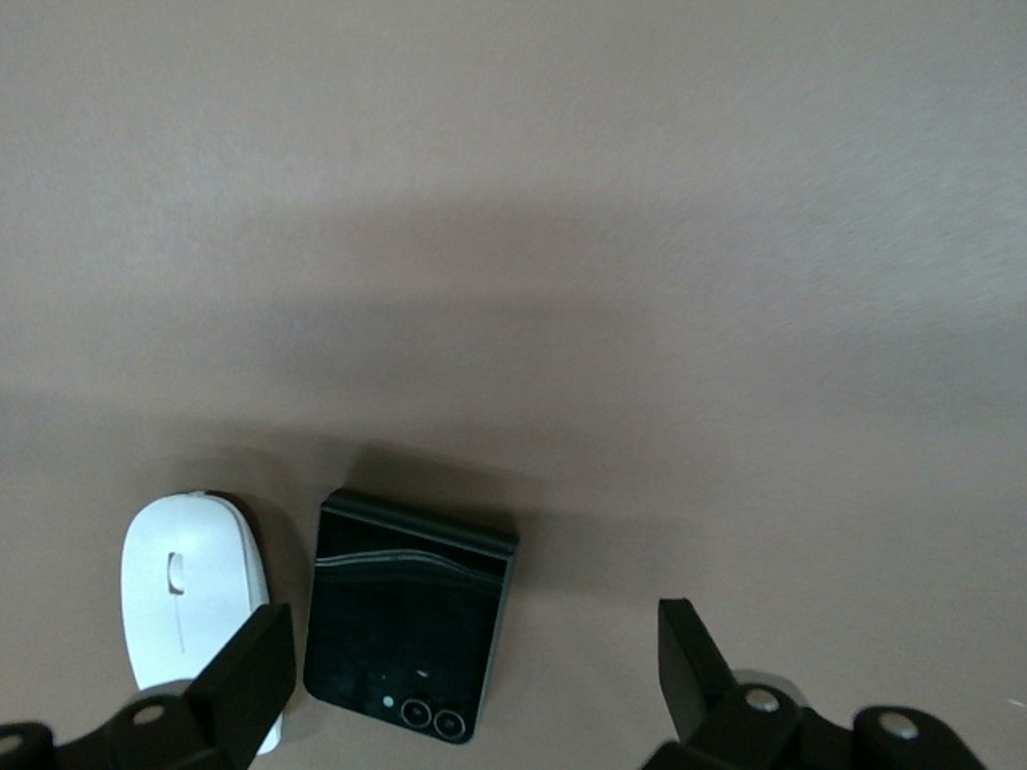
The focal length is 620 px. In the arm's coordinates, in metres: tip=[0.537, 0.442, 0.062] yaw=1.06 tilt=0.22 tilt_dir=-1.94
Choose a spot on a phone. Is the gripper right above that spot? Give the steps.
Phone: pixel (413, 637)
Where the gripper would land: (514, 543)
Error right in the picture ~ -0.037 m
Error up in the picture ~ -0.037 m
Picture right, in the arm's axes = (cos(yaw), sin(yaw)) = (cos(1.06), sin(1.06)) = (0.489, 0.872)
Picture up, in the arm's axes = (-sin(yaw), cos(yaw)) = (-0.872, 0.489)
Move = error right * picture right + error up * picture up = -0.037 * (0.489, 0.872) + (-0.037) * (-0.872, 0.489) = (0.014, -0.050) m
Goal = tip + move = (0.537, 0.442) + (0.014, -0.050) = (0.551, 0.392) m
Distance to move = sqrt(0.014**2 + (-0.050)**2) = 0.052 m
Lined up (within 0.02 m)? 0.052 >= 0.02, so no
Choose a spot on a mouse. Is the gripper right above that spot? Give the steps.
Mouse: pixel (190, 602)
Where the gripper would land: (514, 543)
Error right in the picture ~ -0.121 m
Error up in the picture ~ -0.026 m
Picture right, in the arm's axes = (cos(yaw), sin(yaw)) = (cos(1.06), sin(1.06)) = (0.489, 0.872)
Picture up, in the arm's axes = (-sin(yaw), cos(yaw)) = (-0.872, 0.489)
Move = error right * picture right + error up * picture up = -0.121 * (0.489, 0.872) + (-0.026) * (-0.872, 0.489) = (-0.036, -0.118) m
Goal = tip + move = (0.537, 0.442) + (-0.036, -0.118) = (0.501, 0.324) m
Distance to move = sqrt((-0.036)**2 + (-0.118)**2) = 0.123 m
Lined up (within 0.02 m)? 0.123 >= 0.02, so no
